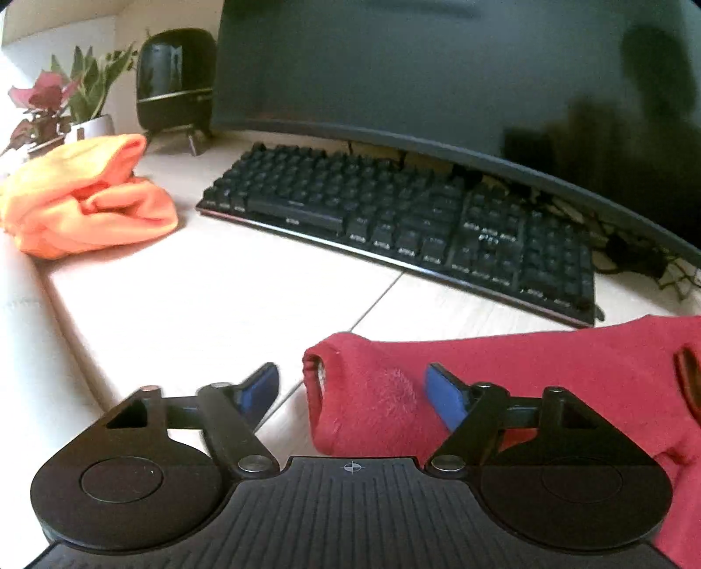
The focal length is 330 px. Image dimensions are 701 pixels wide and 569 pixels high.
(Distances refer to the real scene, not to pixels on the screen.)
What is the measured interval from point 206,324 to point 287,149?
273mm

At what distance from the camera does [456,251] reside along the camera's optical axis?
0.29m

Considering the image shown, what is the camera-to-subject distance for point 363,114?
325 millimetres

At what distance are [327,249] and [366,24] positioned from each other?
0.26 meters

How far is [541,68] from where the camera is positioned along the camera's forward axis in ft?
0.70

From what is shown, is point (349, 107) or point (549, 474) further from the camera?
point (349, 107)

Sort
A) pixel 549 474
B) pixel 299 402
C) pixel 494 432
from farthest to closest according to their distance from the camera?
pixel 299 402
pixel 494 432
pixel 549 474

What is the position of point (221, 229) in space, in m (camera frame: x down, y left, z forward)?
(-0.060, 0.147, 0.350)

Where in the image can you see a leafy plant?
(57,105)

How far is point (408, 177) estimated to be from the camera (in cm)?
35.6

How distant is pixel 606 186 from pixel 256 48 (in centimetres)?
44.8

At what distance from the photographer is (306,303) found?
10.26 inches

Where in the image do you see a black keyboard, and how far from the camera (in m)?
(416, 223), 0.311 m

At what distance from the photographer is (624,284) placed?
1.078ft

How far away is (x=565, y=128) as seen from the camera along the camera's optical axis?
0.751 ft

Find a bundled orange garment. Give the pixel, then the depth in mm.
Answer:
(83,197), 269 mm

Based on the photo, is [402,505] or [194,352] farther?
[194,352]

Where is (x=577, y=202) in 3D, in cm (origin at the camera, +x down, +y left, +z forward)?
(-7.6, -21.7, 25.1)

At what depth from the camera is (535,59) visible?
213 millimetres

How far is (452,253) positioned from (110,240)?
358mm

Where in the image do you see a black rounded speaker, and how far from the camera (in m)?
[175, 79], 0.545 m

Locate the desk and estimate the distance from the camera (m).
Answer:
[219, 298], 0.257 m
